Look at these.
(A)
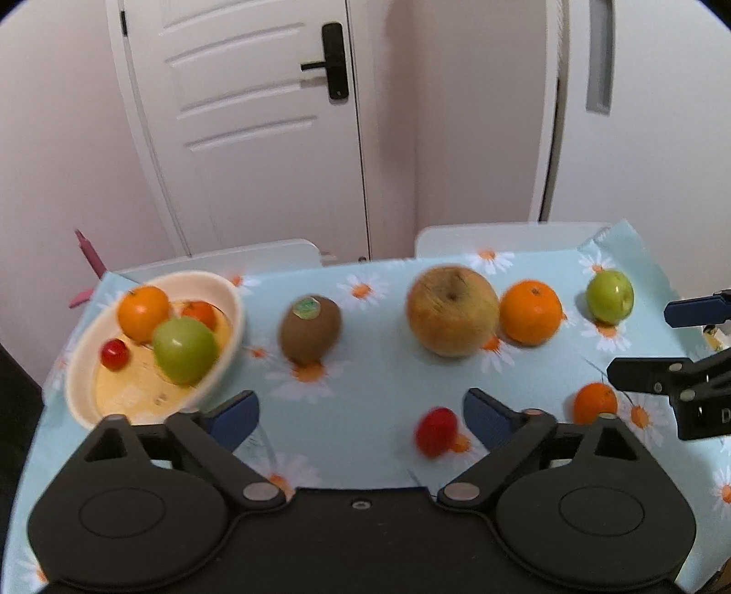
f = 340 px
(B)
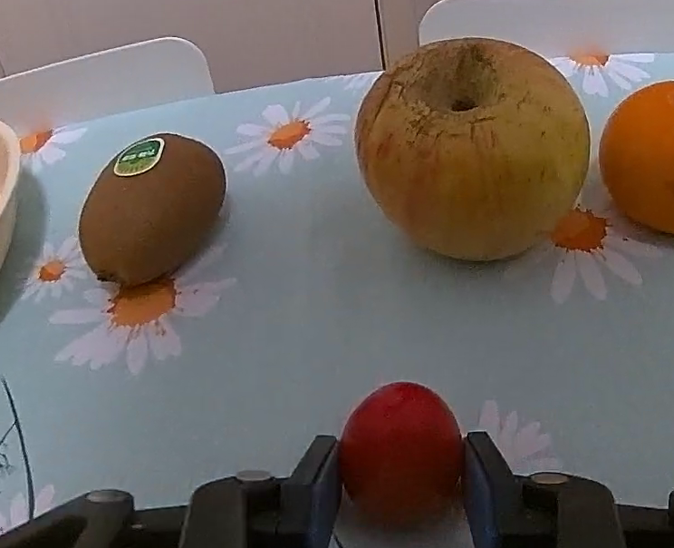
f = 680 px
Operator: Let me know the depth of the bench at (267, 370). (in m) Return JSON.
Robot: {"result_m": 0.201}
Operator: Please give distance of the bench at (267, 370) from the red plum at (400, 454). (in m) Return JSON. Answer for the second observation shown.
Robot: {"result_m": 0.073}
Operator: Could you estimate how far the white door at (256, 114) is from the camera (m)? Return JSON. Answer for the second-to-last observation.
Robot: {"result_m": 0.963}
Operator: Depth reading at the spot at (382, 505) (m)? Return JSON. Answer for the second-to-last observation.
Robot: {"result_m": 0.058}
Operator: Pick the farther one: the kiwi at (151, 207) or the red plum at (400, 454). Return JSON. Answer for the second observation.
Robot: {"result": "kiwi"}
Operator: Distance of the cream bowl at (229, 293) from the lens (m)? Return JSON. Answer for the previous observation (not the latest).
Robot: {"result_m": 0.305}
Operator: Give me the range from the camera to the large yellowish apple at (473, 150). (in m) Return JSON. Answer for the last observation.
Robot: {"result_m": 0.181}
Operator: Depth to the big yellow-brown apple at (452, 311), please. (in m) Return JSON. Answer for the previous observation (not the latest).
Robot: {"result_m": 0.235}
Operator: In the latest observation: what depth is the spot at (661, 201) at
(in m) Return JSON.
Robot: {"result_m": 0.200}
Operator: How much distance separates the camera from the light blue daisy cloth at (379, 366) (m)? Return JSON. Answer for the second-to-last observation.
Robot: {"result_m": 0.272}
